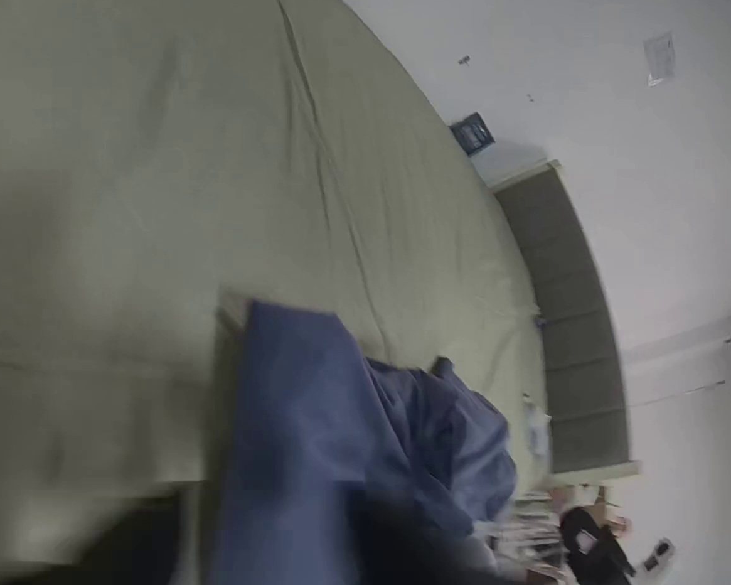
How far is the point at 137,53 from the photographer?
142mm

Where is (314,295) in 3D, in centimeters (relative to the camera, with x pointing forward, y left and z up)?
(23.2, 3.3, -0.2)

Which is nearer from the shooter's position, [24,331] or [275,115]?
[24,331]

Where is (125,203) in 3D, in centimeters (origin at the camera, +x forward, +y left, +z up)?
(12.6, 10.0, 4.2)

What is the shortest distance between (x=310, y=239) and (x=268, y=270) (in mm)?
54

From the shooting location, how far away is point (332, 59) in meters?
0.38

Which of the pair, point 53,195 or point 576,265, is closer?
point 53,195

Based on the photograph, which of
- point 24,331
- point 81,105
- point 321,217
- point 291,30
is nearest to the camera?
point 24,331

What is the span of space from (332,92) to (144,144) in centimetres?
25.7

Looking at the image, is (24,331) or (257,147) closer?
(24,331)

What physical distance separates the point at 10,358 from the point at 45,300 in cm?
2.5

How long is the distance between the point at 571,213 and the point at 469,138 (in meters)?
0.48

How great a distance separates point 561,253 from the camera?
1.17 metres

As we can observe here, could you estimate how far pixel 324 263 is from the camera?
25.1cm

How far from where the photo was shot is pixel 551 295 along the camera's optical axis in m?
1.14

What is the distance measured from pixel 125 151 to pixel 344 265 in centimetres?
17.7

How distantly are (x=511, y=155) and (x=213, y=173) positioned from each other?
1.50m

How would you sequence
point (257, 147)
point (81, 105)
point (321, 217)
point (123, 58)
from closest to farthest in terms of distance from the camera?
point (81, 105), point (123, 58), point (257, 147), point (321, 217)

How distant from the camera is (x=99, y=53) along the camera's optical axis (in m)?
0.12

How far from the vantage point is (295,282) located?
0.713 feet

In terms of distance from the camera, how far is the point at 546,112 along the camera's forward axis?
1271 mm

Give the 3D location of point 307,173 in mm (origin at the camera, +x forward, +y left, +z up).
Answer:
(258, 41, 90)

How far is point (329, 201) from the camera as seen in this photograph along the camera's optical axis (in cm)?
27.6
